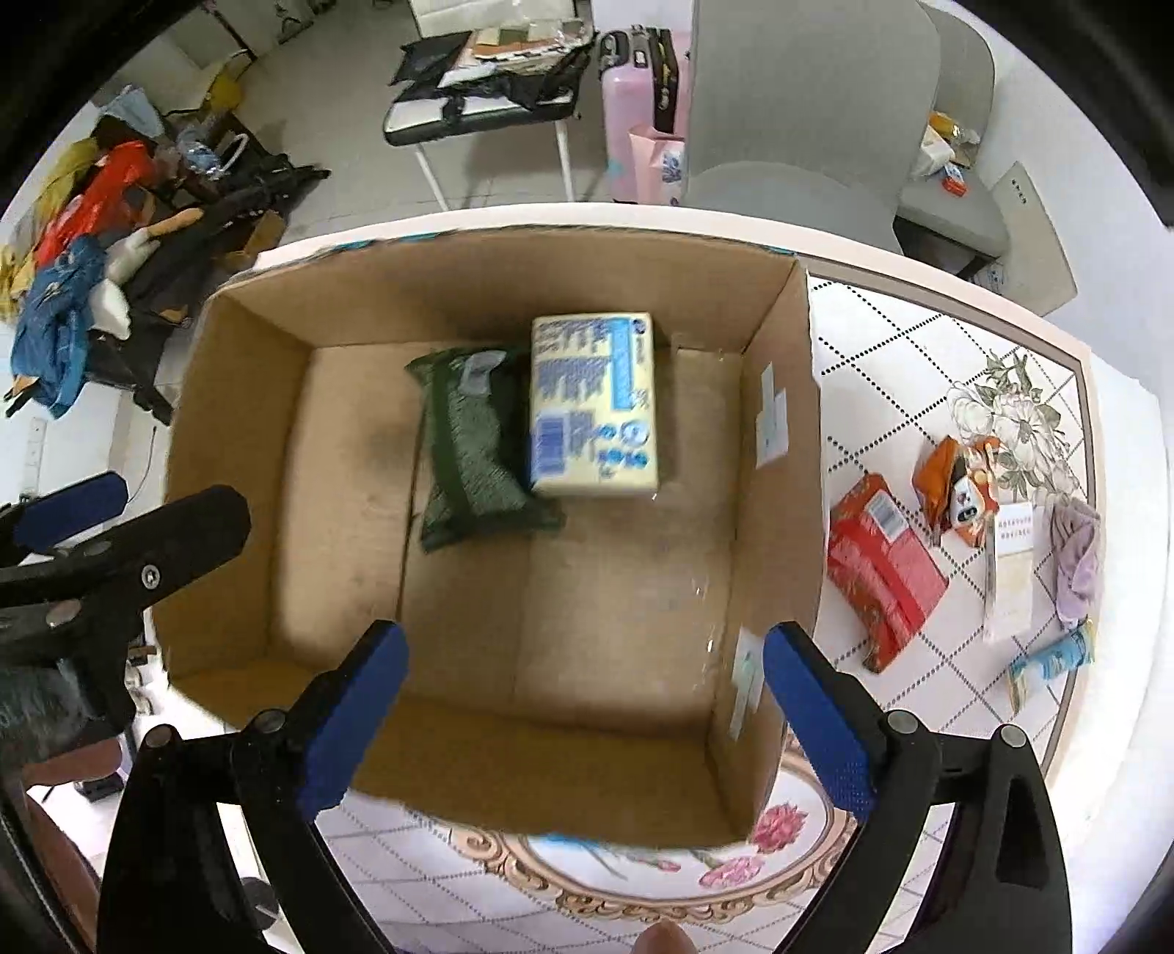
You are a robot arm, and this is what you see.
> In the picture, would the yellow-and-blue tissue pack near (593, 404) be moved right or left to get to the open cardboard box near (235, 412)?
Left.
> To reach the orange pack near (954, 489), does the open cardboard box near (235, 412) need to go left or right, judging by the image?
Right.
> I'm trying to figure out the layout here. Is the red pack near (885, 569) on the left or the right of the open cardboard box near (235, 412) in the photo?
Right.
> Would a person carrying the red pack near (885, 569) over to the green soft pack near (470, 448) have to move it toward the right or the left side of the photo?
Left.
